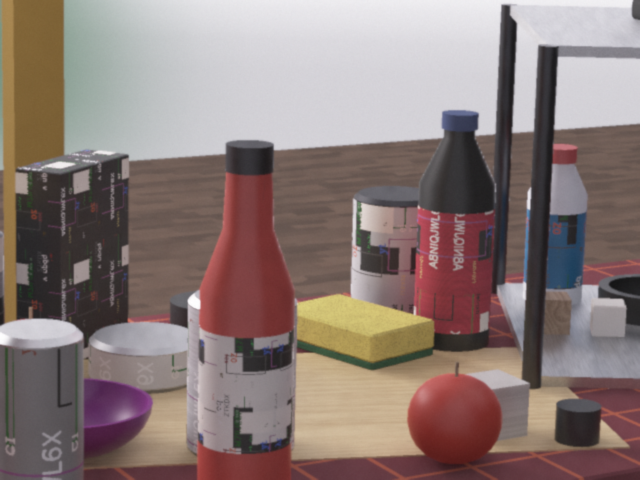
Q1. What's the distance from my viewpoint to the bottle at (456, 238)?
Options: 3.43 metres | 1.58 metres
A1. 1.58 metres

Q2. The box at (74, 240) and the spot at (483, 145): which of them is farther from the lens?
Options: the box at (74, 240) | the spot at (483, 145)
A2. the spot at (483, 145)

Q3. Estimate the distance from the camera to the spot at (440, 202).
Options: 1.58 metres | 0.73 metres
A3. 1.58 metres

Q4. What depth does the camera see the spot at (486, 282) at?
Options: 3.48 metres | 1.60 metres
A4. 1.60 metres

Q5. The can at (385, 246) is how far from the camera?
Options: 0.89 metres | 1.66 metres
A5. 1.66 metres

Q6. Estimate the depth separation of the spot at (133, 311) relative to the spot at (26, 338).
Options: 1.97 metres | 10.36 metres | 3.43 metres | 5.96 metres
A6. 3.43 metres

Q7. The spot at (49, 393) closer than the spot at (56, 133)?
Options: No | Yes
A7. Yes

